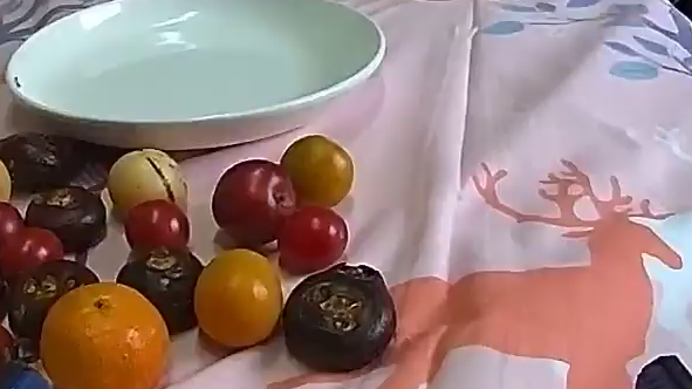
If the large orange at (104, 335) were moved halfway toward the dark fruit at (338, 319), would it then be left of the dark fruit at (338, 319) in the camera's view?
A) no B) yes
B) yes
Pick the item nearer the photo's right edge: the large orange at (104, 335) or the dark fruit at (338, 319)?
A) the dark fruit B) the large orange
A) the dark fruit
